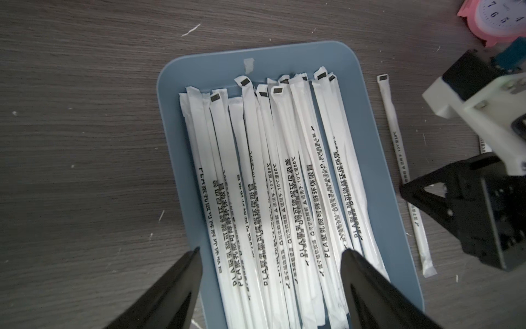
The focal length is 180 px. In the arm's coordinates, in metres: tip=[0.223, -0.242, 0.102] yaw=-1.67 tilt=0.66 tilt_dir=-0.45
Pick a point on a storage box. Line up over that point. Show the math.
Storage box: pixel (205, 71)
Where the gripper would land: (244, 230)
Gap right in the picture: about -0.038 m
Gap up in the picture: about 0.134 m
Picture right, in the arm's axes = (cos(yaw), sin(yaw)) = (cos(-1.67), sin(-1.67)) = (-0.099, -0.995)
Picture up, in the arm's axes = (-sin(yaw), cos(yaw)) = (0.995, -0.099)
Move = gap right * picture right + gap up * picture up = -0.038 * (-0.099, -0.995) + 0.134 * (0.995, -0.099) = (0.137, 0.025) m
Goal = tip + move = (0.223, -0.242) + (0.137, 0.025) = (0.360, -0.217) m
Distance to move = sqrt(0.137^2 + 0.025^2) = 0.139 m
Lined up to begin with (within 0.02 m)? 0.139 >= 0.02, so no
